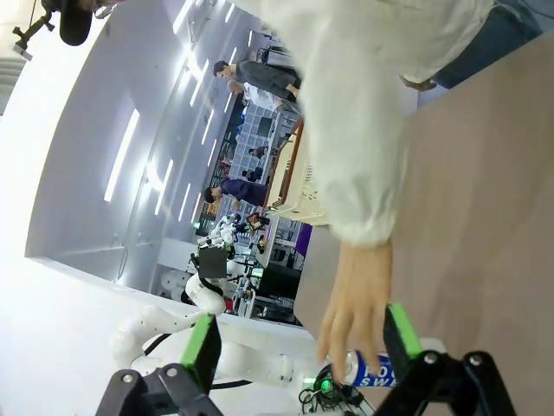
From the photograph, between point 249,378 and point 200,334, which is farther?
point 249,378

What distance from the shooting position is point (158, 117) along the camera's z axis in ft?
11.452

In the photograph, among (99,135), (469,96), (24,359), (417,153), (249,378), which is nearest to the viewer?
(469,96)

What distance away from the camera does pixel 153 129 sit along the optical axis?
344.2 centimetres

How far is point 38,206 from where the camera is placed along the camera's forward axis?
1689 millimetres

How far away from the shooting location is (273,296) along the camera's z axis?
374.3cm

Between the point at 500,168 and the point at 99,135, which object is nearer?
the point at 500,168

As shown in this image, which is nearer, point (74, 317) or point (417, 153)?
point (417, 153)

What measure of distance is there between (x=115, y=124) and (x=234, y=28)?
3.581 metres

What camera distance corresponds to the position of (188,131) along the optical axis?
4.683 metres

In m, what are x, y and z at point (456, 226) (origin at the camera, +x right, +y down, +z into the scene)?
(0.267, 0.016, 0.415)

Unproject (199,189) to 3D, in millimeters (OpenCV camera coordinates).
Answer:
(-1330, -452, 5166)

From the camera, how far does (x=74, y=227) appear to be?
2.231 meters

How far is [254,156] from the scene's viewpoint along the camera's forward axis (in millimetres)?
5251

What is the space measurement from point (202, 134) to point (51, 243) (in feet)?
11.717

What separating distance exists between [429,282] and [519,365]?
0.720 ft

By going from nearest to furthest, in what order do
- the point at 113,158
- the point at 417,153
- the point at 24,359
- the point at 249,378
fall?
the point at 417,153 → the point at 249,378 → the point at 24,359 → the point at 113,158

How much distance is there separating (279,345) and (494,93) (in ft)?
5.552

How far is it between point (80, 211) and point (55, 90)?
106.1 centimetres

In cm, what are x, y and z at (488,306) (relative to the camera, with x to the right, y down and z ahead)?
(25.9, 11.1, 31.2)

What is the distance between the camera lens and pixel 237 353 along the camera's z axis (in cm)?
87.9

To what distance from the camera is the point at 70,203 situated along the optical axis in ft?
6.925

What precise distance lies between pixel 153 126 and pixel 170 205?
68.09 inches
